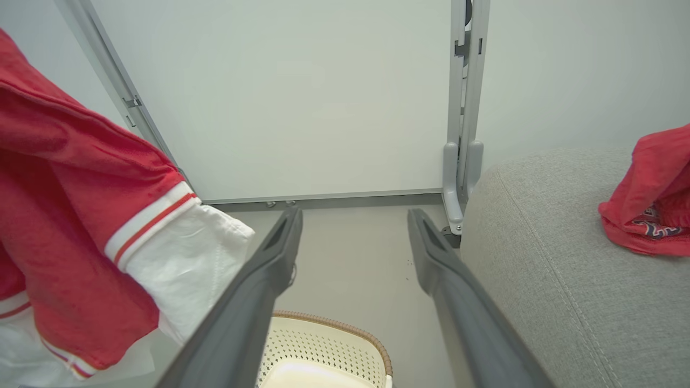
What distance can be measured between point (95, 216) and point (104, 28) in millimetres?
983

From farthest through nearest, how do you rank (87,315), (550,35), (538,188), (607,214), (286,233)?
(550,35)
(538,188)
(607,214)
(87,315)
(286,233)

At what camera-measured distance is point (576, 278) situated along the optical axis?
264mm

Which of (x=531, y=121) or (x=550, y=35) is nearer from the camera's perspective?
(x=550, y=35)

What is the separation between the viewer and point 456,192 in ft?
2.789

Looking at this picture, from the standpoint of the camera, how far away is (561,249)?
0.295 meters

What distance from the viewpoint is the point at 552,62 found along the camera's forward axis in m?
0.621

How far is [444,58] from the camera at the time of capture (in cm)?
66.1

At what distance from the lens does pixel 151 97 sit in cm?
85.3

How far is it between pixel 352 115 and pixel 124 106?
0.710 m

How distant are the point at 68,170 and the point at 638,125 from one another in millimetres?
1102

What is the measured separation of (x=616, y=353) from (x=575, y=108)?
2.352ft

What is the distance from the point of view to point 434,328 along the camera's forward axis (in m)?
0.603

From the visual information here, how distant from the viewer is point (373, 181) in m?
0.910

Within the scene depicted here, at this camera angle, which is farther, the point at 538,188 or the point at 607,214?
the point at 538,188

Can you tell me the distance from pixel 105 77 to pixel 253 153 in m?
0.463

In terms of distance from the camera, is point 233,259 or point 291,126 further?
point 291,126

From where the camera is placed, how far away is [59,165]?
142 mm

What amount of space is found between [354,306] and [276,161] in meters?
0.560

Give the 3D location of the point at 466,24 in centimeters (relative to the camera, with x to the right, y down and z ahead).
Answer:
(28.5, -45.2, 61.4)

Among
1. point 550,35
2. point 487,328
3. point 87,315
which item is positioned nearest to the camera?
point 487,328

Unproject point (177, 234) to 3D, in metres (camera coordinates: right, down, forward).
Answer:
(-0.117, 0.015, 0.178)

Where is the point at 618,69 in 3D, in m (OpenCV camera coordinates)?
(0.663, -0.350, 0.599)
